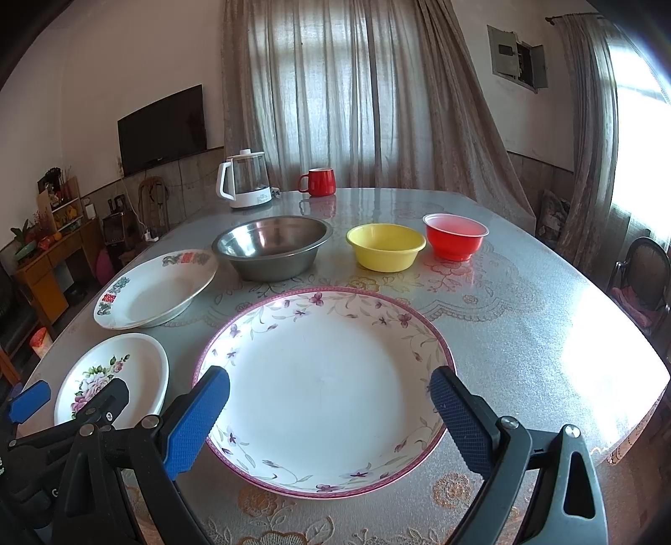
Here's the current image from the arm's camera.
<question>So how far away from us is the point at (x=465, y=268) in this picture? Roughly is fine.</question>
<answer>About 0.4 m</answer>
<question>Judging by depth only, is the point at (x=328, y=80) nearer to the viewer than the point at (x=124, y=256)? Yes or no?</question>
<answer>Yes</answer>
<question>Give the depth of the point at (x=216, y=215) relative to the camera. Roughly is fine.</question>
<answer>About 0.7 m</answer>
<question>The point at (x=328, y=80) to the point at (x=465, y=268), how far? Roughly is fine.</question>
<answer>About 1.8 m</answer>
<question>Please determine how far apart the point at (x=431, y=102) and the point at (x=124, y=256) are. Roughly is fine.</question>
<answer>About 2.7 m</answer>
